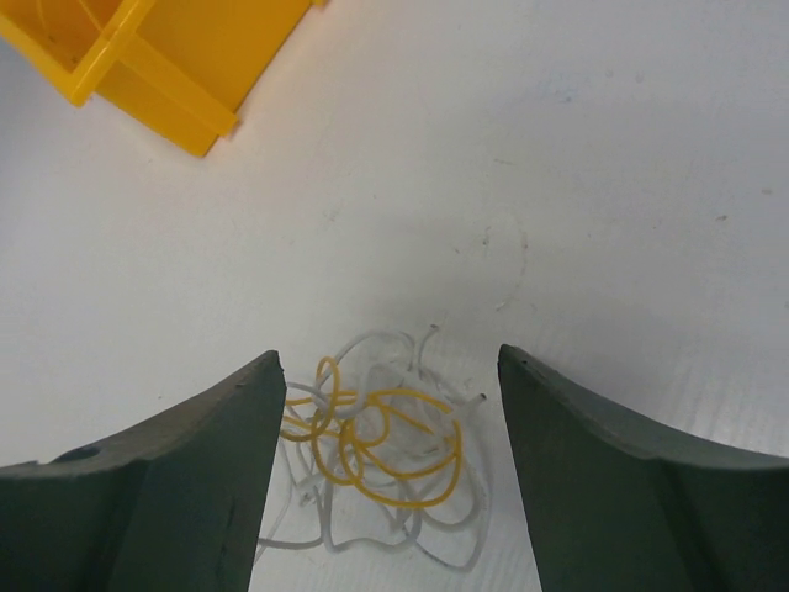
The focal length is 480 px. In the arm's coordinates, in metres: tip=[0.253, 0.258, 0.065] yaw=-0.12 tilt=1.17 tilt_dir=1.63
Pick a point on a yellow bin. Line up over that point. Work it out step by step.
Yellow bin: at (176, 62)
Where the gripper would land: (444, 375)
Offset right in the picture ≈ -0.111 m
Offset up in the picture ≈ 0.148 m
Picture right, in the arm's axes = (cos(yaw), sin(yaw)) = (cos(-0.12), sin(-0.12)) = (0.993, -0.120)
Picture up, in the arm's axes = (-sin(yaw), cos(yaw)) = (0.120, 0.993)
Move = offset right × picture right + offset up × picture up = -0.111 × (0.993, -0.120) + 0.148 × (0.120, 0.993) = (-0.092, 0.160) m
New position = tip + move = (0.253, 0.258) + (-0.092, 0.160) = (0.161, 0.418) m
Distance to move = √((-0.092)² + 0.160²) = 0.185 m
Lined up already (within 0.02 m)? 0.185 ≥ 0.02, so no
